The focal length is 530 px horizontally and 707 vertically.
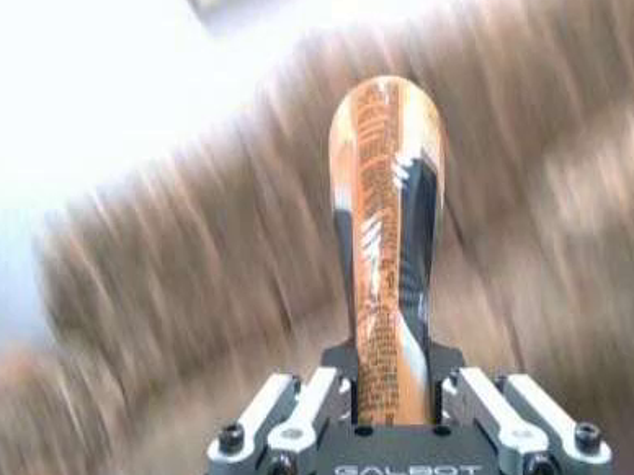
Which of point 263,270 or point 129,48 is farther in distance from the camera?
point 129,48

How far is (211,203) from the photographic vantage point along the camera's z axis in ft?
4.15

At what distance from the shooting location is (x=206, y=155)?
127.4 centimetres

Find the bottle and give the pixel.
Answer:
(386, 216)

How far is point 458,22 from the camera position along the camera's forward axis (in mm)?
1127

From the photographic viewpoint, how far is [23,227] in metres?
1.62

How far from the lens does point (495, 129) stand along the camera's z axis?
1125 mm

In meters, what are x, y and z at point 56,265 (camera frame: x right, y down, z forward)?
(-0.633, 0.048, 1.356)

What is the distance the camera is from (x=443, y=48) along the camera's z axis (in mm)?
1132

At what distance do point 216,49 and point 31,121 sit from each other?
1.837 ft

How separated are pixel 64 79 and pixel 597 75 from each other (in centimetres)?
138.6

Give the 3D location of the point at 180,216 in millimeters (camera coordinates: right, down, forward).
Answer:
(-318, -40, 1281)

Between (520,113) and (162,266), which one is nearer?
(520,113)

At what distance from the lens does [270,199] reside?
1237 millimetres

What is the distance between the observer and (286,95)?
4.004 ft

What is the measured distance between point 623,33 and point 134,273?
117.0 centimetres

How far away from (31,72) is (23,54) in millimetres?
42
